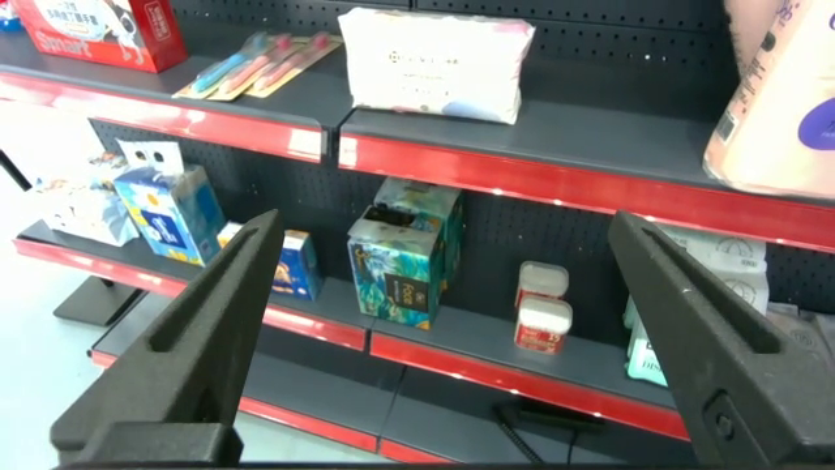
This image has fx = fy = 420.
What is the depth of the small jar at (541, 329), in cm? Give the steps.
True size ≈ 8.9 cm
Edges: (537, 351), (548, 300)
Size in pixels = sqrt((548 - 537)^2 + (351 - 300)^2) = 52 px
Depth = focal length * true size / size in pixels = 420 * 8.9 / 52 = 71.9 cm
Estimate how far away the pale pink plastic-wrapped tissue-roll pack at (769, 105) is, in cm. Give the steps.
True size ≈ 13.8 cm
Edges: (769, 30), (769, 192)
Size in pixels = 192 - 30 = 162 px
Depth = focal length * true size / size in pixels = 420 * 13.8 / 162 = 35.8 cm
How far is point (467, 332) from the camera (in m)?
0.736
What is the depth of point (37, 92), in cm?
58.8
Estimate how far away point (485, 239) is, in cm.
86.2
